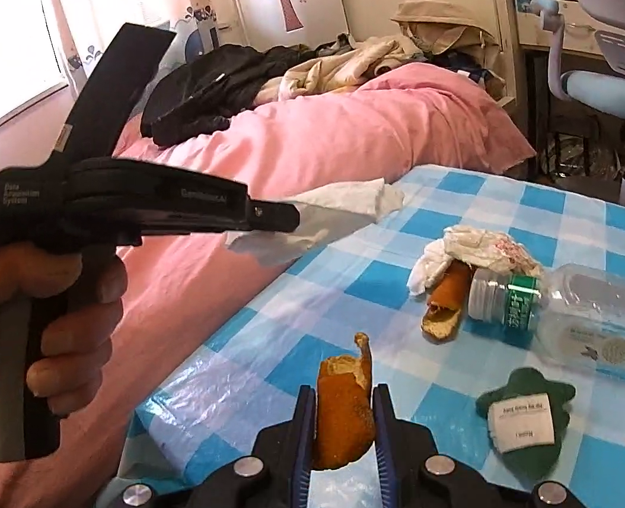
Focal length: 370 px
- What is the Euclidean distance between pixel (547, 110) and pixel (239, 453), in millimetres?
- 1766 mm
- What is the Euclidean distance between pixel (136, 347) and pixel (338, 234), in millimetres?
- 206 mm
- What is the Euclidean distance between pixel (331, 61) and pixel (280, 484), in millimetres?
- 1019 mm
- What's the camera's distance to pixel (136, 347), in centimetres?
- 29.1 cm
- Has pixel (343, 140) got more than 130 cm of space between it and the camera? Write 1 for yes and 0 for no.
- 0
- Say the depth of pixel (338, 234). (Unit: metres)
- 0.231 m
